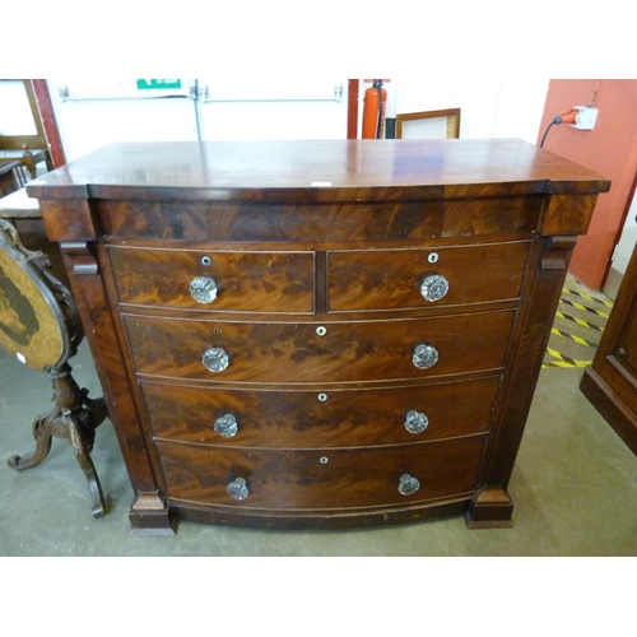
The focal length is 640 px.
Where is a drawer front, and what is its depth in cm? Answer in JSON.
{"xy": [319, 352], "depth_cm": 161.3}
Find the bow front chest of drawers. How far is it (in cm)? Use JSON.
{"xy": [319, 319], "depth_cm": 157.2}
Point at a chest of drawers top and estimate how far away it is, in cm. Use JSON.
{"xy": [312, 190], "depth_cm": 143.9}
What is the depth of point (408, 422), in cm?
170.1
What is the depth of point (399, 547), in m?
1.872
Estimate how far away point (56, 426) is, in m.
1.999
